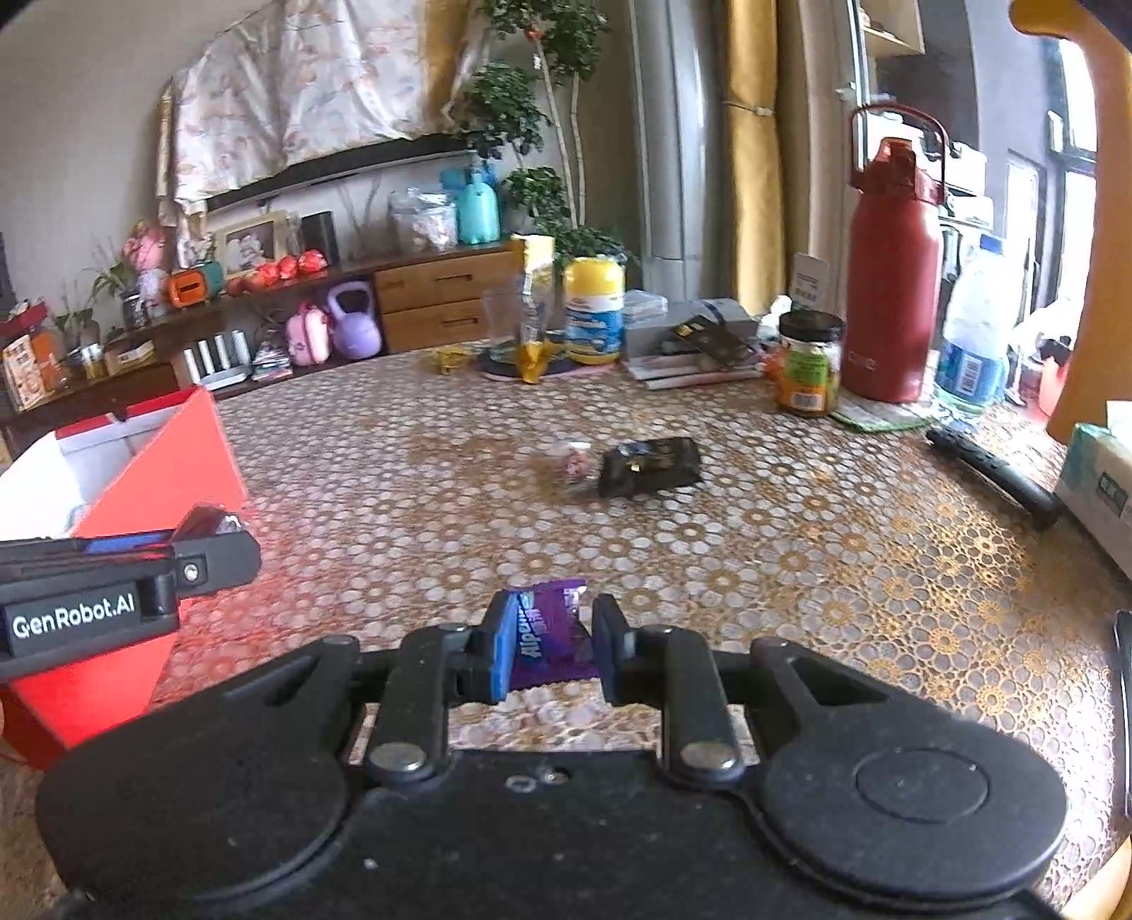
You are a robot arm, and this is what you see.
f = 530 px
Question: A scan reads the image's pixels row by row starting from the top. Which does it reach first, the tall red flask or the dark snack packet at (638, 468)?
Answer: The tall red flask

Question: After rotating the image 360 degrees, is the tall red flask on the left or right of the dark snack packet at (638, 468)?
Answer: Right

Question: With y measured downward from the top of the image, whose center has the higher y number, the tall red flask or the dark snack packet at (638, 468)?
Answer: The dark snack packet

Question: Which way, right or left in the camera view, would the dark snack packet at (638, 468) need to slide to close the horizontal gap with the tall red flask?
Answer: Right

